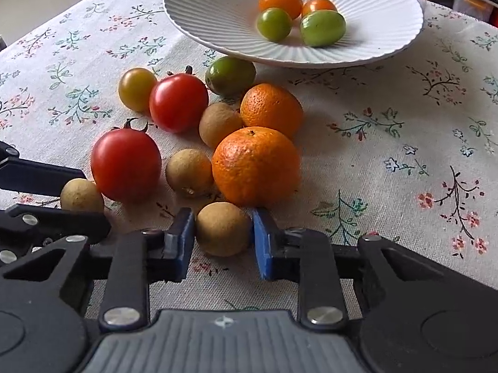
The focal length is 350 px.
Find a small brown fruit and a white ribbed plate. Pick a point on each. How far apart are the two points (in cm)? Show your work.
Small brown fruit: pixel (221, 223), depth: about 14.3 cm
White ribbed plate: pixel (211, 2), depth: about 27.5 cm
Offset across the image: about 15.0 cm
Depth offset = 27.5 - 14.3 = 13.2 cm
Total distance = sqrt(offset across the image^2 + depth offset^2) = sqrt(15.0^2 + 13.2^2) = 20.0 cm
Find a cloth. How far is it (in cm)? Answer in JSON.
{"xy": [457, 146], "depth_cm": 18.5}
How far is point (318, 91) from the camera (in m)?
0.223
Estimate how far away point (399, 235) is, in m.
0.152
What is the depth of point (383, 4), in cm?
25.1
